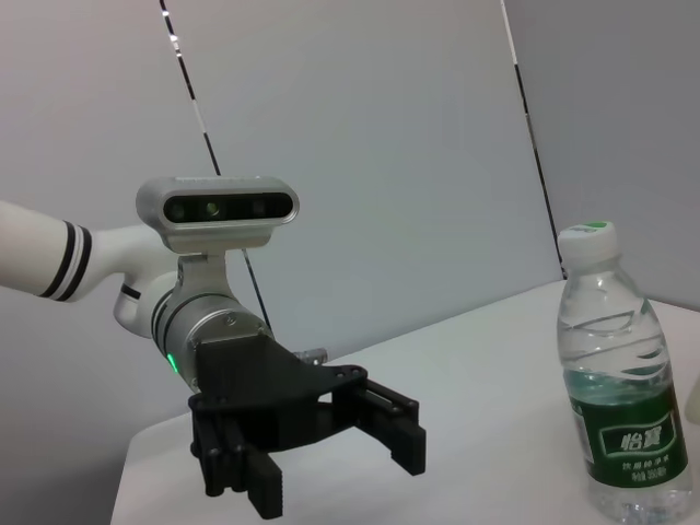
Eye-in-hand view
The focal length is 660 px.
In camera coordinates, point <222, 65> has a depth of 77.5 cm.
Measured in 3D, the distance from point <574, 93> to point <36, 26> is 60.0 cm.
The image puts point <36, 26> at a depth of 72.4 cm.
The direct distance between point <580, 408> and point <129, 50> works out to 61.9 cm.
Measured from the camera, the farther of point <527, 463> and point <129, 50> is point <129, 50>.
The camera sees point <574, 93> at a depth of 76.1 cm.
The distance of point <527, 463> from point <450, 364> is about 23.1 cm.
